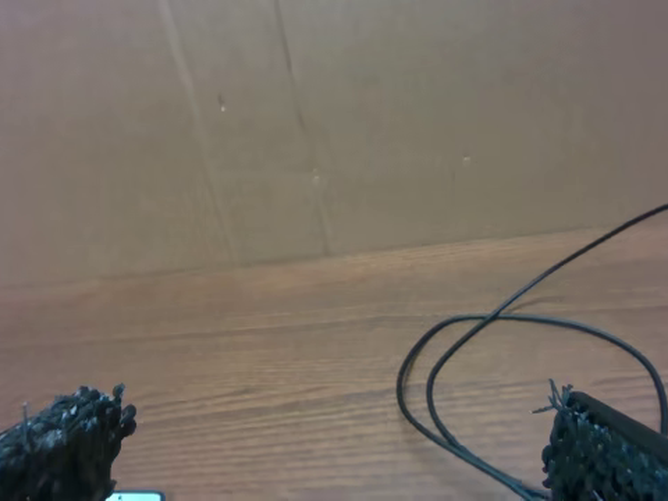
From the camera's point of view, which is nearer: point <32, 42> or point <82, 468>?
Point <82, 468>

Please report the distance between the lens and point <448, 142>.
~546 mm

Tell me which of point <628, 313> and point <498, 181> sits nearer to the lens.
Point <628, 313>

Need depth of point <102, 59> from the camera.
~580 mm

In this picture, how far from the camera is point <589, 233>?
~548 mm

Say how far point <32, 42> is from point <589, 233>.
~751 mm

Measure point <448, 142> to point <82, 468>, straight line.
~528 mm

